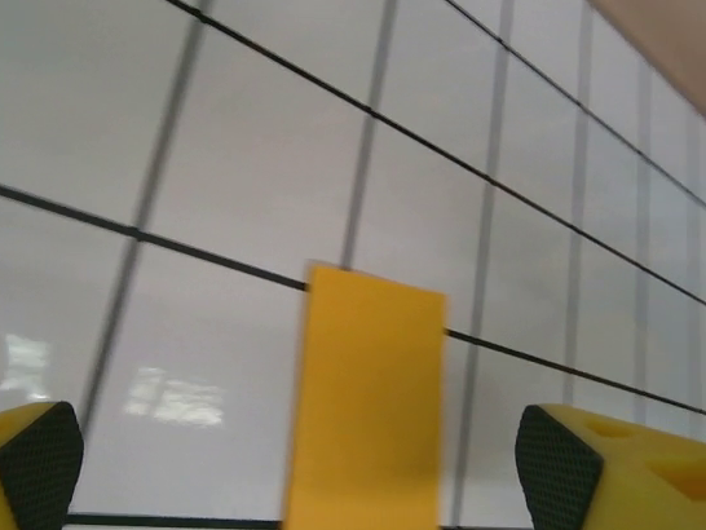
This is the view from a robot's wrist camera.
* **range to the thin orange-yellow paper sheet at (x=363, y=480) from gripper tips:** 16.8 centimetres
